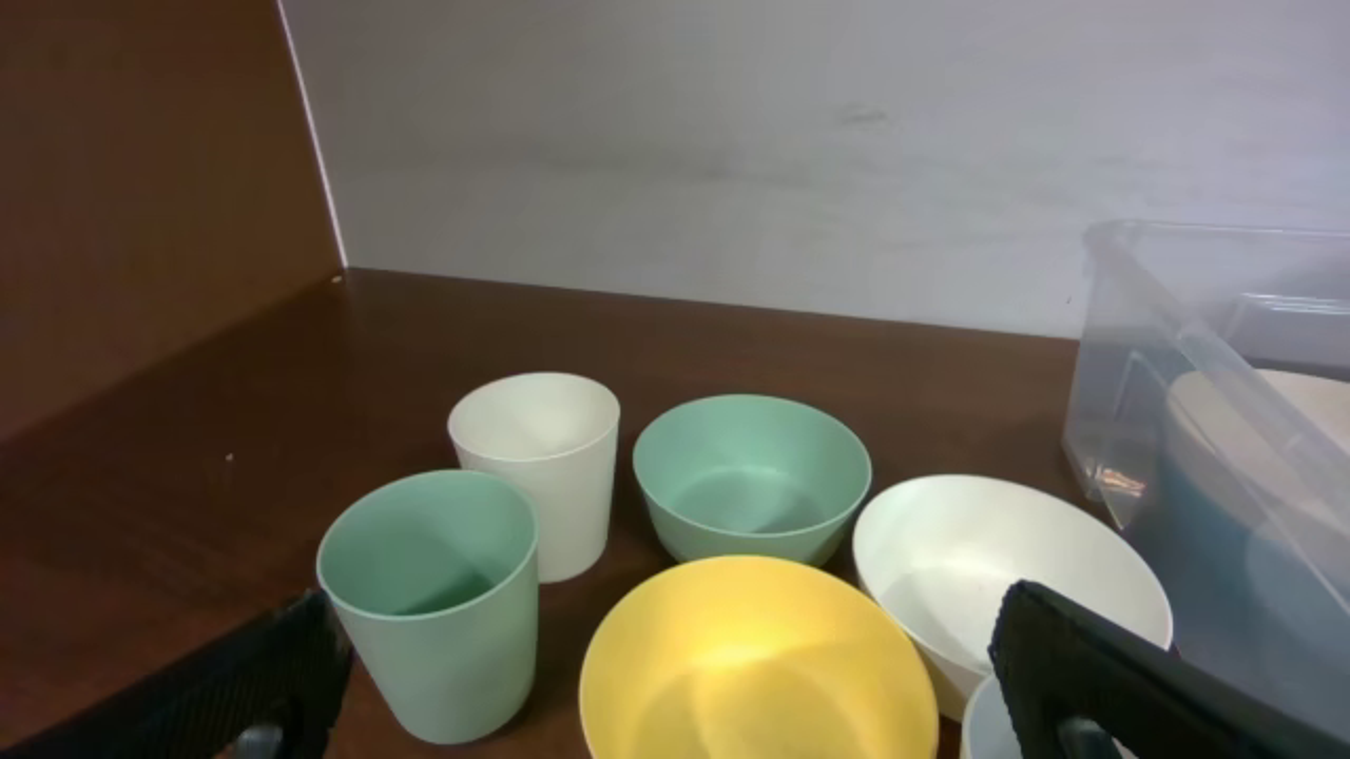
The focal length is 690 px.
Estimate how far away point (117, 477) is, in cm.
41.5
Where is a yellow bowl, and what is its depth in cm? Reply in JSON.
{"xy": [751, 665], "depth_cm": 28.7}
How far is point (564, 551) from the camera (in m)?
0.33
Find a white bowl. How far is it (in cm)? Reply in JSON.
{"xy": [958, 534], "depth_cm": 34.1}
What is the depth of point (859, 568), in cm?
29.8
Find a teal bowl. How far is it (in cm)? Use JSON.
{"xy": [751, 466], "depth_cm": 40.9}
